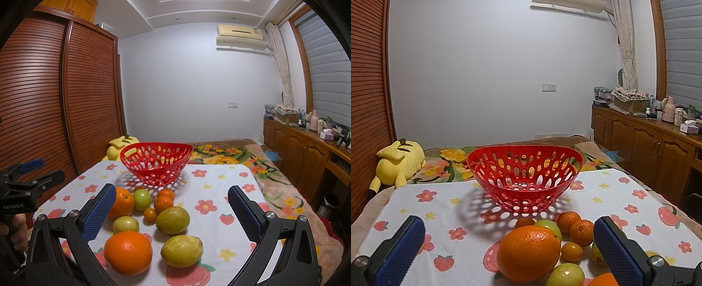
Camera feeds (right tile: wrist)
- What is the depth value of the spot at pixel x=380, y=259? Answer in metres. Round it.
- 0.06 metres
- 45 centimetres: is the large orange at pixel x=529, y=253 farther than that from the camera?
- no
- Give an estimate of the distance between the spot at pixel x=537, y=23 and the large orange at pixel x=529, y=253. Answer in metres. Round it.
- 2.36 metres
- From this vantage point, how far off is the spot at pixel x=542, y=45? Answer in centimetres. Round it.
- 213 centimetres
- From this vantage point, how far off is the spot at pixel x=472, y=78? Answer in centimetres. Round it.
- 209 centimetres
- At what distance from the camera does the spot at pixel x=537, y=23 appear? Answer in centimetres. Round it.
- 203 centimetres
